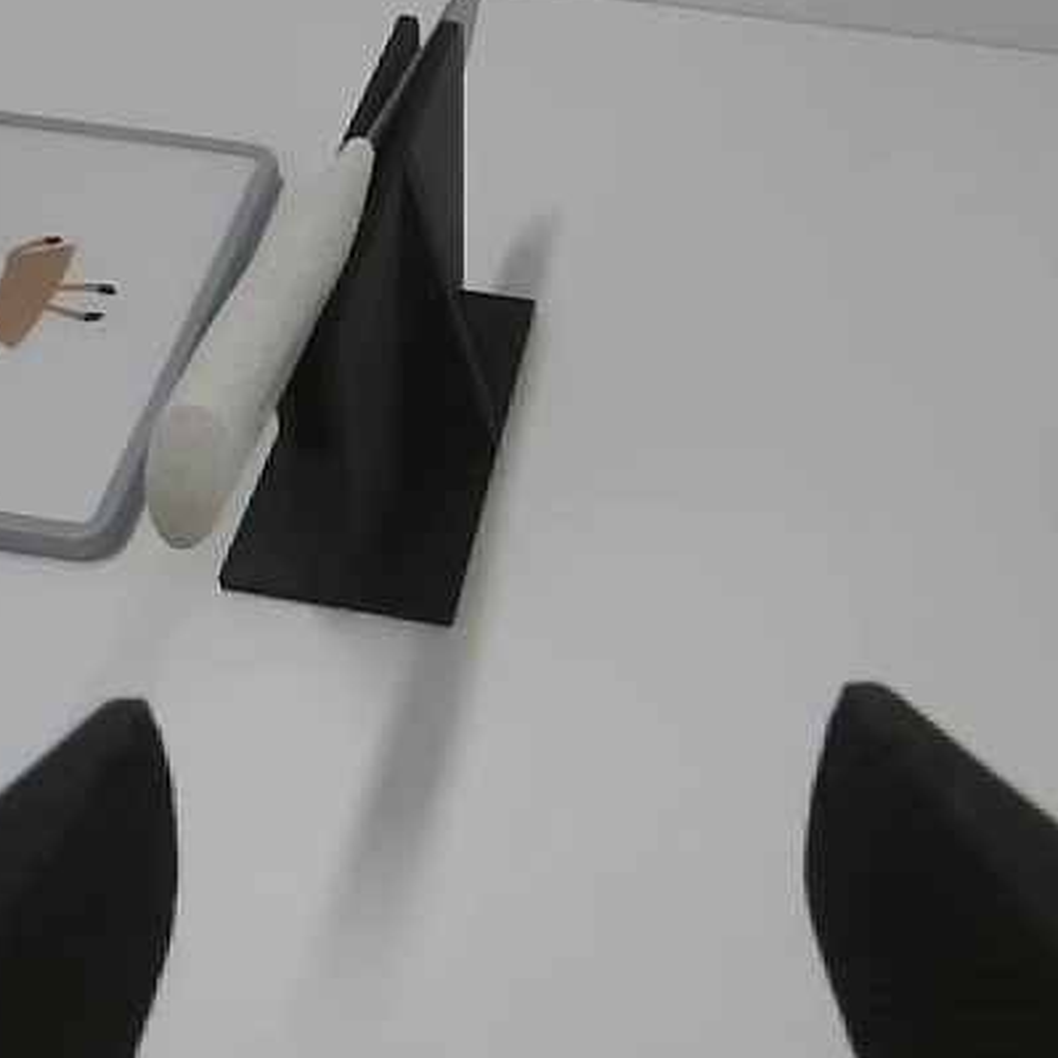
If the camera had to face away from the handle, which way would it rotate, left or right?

Right

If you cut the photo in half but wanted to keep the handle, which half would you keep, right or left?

Left

